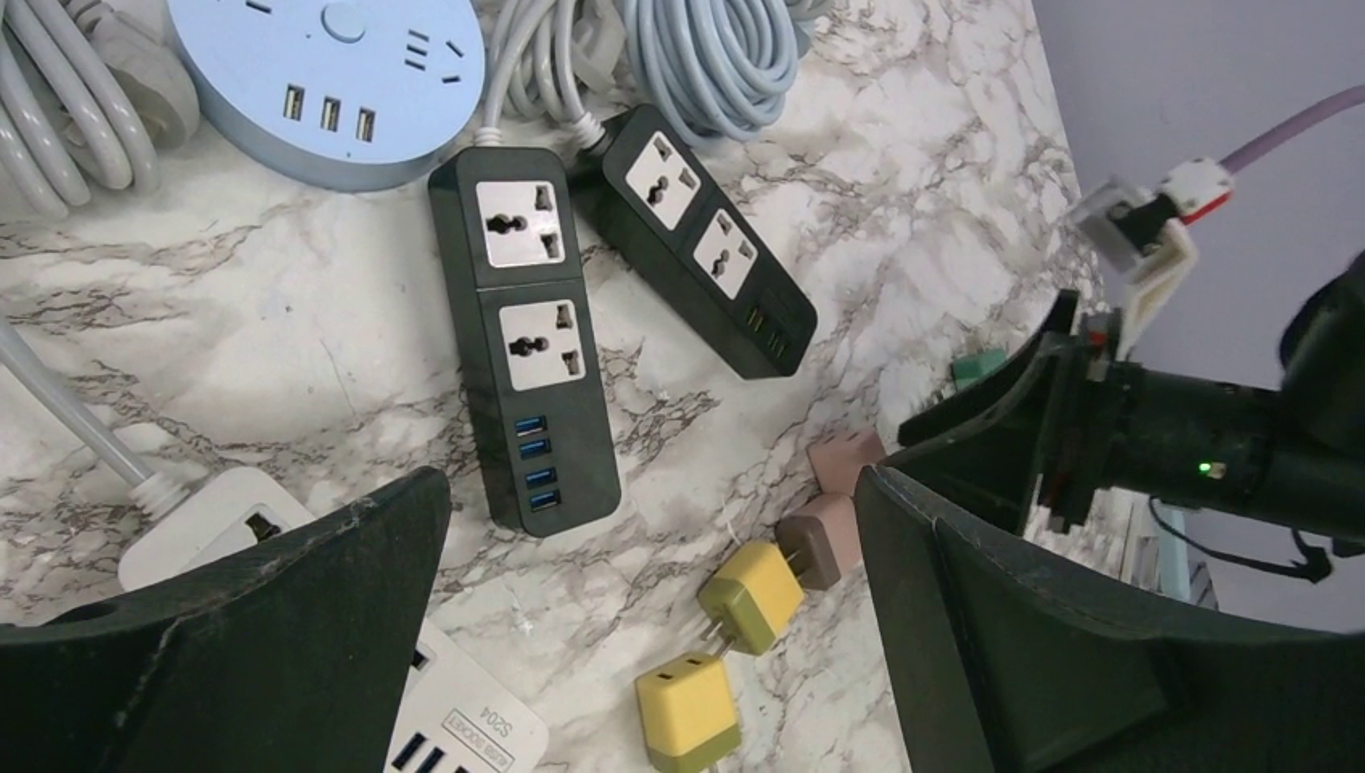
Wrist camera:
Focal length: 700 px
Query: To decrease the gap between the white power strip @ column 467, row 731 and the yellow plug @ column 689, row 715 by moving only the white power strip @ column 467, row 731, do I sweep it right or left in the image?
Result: right
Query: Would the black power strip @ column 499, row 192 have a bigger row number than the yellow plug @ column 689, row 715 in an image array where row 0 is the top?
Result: no
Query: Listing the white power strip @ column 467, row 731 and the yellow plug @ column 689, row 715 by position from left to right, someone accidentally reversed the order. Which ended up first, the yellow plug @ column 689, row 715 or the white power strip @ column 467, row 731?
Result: the yellow plug
